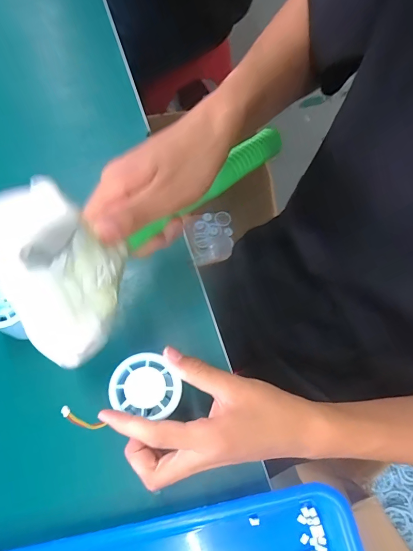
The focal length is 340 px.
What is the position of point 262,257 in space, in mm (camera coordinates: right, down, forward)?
(73, -18, 474)

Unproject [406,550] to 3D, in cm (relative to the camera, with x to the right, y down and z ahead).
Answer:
(33.1, 45.8, 51.9)

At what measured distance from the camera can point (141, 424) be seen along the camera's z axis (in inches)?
9.23

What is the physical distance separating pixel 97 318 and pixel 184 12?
715 millimetres

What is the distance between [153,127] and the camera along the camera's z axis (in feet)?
3.00

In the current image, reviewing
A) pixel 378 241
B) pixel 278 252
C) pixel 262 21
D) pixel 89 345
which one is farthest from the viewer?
pixel 262 21

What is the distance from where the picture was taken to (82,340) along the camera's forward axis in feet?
0.74

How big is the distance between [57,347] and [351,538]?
270 mm

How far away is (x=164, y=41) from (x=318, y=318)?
0.65m

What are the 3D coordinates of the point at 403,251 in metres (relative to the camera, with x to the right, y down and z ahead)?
(0.169, -0.016, 0.313)

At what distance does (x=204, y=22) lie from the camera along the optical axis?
797 millimetres

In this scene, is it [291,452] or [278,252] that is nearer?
[291,452]

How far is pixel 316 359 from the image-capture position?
438 millimetres

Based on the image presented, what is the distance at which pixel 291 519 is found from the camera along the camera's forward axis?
0.887ft

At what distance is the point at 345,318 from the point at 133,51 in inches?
26.22

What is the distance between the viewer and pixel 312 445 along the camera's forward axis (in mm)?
260

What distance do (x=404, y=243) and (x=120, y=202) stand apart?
0.24 m

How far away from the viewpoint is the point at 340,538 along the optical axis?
0.26 metres

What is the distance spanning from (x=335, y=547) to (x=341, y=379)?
19.3 centimetres

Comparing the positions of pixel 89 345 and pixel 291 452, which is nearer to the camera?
pixel 89 345

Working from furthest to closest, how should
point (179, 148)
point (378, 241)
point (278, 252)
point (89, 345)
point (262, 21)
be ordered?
point (262, 21) → point (278, 252) → point (378, 241) → point (179, 148) → point (89, 345)

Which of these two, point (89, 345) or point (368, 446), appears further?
point (368, 446)

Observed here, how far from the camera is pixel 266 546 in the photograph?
0.26 meters
